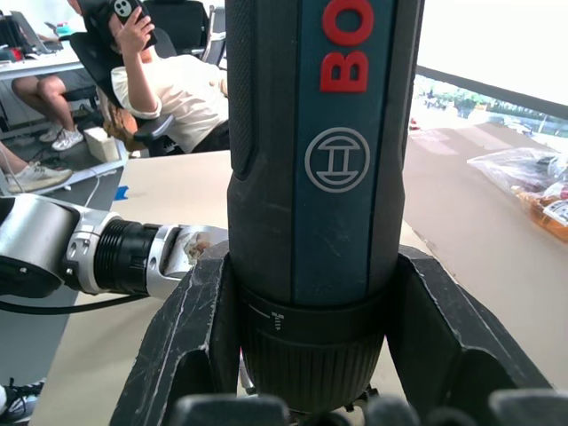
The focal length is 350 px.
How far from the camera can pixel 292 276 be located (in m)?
0.068

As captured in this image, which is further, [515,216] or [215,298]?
[515,216]

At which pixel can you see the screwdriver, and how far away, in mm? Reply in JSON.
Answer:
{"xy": [315, 178], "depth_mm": 62}

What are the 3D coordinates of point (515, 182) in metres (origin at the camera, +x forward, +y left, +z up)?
(0.505, -0.342, 0.045)

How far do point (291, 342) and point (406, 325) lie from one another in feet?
0.081

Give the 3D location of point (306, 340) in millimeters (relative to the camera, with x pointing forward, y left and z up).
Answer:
(73, -5, -27)

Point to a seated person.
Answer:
(169,80)

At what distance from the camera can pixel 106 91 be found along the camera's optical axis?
4.087ft

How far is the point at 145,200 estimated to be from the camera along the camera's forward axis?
20.57 inches

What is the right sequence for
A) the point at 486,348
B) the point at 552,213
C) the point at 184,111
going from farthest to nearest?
the point at 184,111 > the point at 552,213 > the point at 486,348

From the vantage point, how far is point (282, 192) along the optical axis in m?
0.063

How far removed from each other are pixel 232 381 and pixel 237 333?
0.045 ft

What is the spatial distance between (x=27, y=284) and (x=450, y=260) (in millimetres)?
414

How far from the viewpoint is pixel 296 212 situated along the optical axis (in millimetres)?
64

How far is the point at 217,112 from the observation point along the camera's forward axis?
1417 millimetres

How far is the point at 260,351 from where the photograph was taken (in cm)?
8.0

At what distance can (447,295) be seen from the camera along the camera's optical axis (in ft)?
0.212

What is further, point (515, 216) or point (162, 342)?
point (515, 216)

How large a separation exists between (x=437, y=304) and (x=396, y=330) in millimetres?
20
